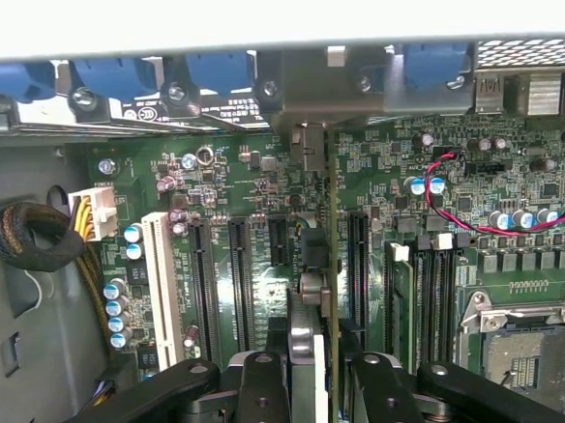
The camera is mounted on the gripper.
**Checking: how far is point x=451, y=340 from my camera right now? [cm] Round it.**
21 centimetres

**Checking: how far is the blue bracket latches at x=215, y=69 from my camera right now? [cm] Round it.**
7 centimetres

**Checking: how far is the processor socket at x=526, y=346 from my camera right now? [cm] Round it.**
21 centimetres

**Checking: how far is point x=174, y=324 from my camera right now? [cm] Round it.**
20 centimetres

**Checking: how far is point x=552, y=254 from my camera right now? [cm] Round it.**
20 centimetres

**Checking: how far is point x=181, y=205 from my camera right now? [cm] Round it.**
20 centimetres

